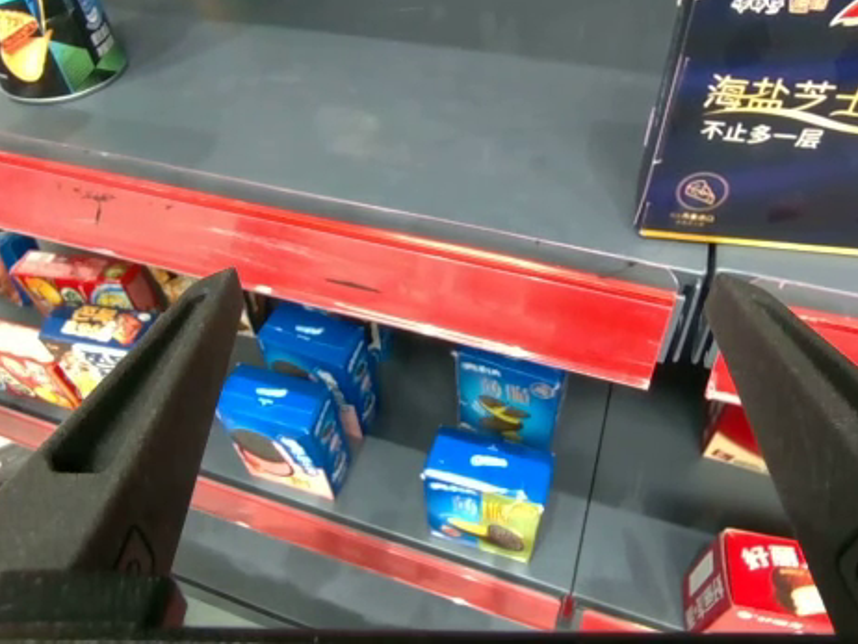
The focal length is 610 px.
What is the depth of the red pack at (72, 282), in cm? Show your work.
Real size ≈ 13.5 cm
Edge pixels: (17, 282), (149, 282)
Size in pixels = 149 − 17 = 132 px
Distance from the camera = focal length × real size ÷ size in pixels = 610 × 13.5 ÷ 132 = 62.4 cm
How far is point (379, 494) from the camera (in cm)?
57.9
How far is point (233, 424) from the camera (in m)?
0.528
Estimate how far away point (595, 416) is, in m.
0.629
